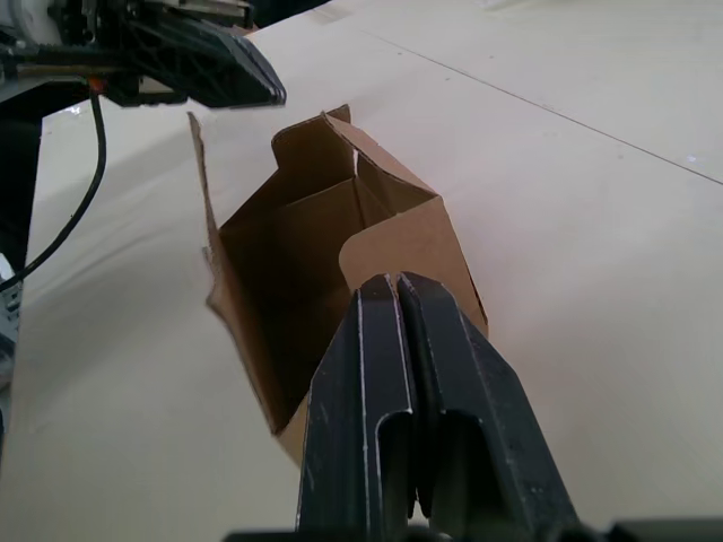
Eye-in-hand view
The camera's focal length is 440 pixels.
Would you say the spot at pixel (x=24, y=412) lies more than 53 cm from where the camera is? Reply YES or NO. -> NO
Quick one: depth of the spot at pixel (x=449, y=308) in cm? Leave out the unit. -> 7.5
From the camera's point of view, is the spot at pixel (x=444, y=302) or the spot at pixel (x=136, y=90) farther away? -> spot at pixel (x=136, y=90)
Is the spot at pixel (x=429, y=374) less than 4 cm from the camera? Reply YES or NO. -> NO
